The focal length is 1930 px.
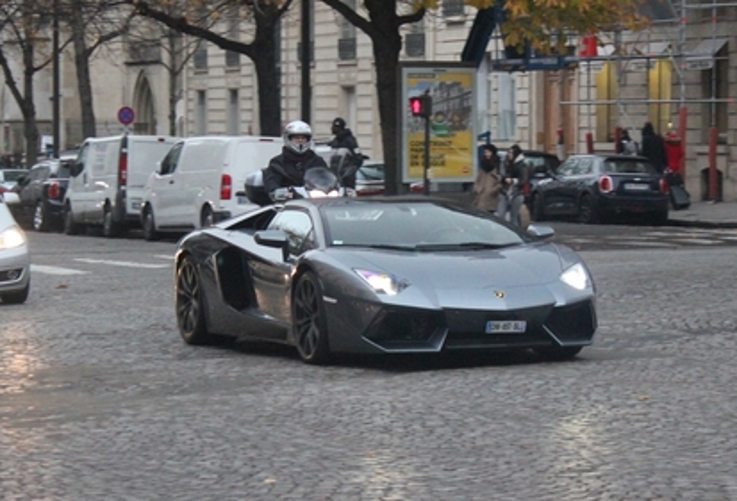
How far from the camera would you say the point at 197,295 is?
14511 millimetres

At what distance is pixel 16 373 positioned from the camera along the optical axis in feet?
42.4

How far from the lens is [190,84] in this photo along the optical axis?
229 feet

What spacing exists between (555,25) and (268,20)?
740cm

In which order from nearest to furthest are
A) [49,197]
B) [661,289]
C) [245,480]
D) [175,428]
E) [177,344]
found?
[245,480], [175,428], [177,344], [661,289], [49,197]

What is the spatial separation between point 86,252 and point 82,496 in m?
22.4

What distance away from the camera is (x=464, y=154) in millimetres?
35590

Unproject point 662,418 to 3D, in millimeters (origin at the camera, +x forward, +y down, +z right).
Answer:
(9950, 864, 1517)

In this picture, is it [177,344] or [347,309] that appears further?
[177,344]

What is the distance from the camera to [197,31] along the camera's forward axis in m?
34.3

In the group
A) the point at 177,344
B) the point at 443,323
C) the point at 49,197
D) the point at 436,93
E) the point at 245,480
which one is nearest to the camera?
the point at 245,480

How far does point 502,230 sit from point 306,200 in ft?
4.83

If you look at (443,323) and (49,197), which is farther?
(49,197)

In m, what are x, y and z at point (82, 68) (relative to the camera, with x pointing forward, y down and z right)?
(49.60, -4.66, -7.30)

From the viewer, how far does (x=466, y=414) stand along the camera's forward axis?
10.2m

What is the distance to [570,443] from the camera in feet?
30.1

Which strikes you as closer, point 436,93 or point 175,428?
point 175,428

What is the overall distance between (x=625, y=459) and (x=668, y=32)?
1451 inches

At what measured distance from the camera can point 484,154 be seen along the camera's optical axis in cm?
3079

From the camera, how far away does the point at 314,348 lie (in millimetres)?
12699

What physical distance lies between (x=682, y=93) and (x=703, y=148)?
1.35 meters

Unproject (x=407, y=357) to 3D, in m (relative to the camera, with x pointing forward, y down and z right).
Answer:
(13.20, 0.73, 0.27)

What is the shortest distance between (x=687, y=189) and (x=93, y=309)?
28.0 meters
